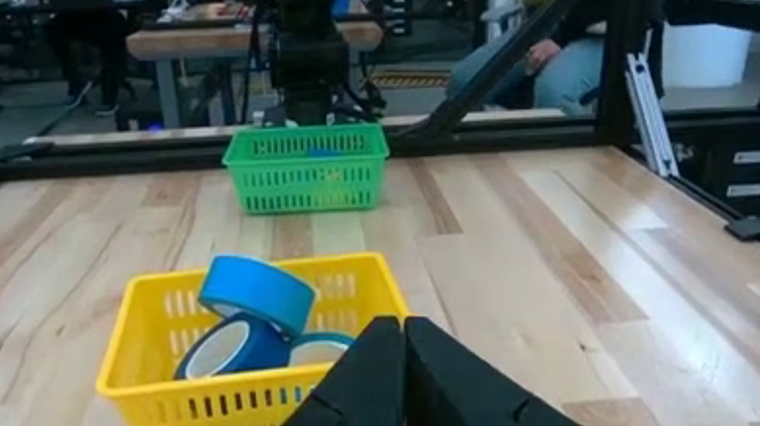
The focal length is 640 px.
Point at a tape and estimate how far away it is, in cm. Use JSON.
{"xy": [249, 286], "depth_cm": 32.7}
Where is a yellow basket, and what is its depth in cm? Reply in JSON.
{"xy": [206, 419], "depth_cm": 29.5}
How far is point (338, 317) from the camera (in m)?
0.398
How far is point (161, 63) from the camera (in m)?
1.873
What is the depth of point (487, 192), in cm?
63.4
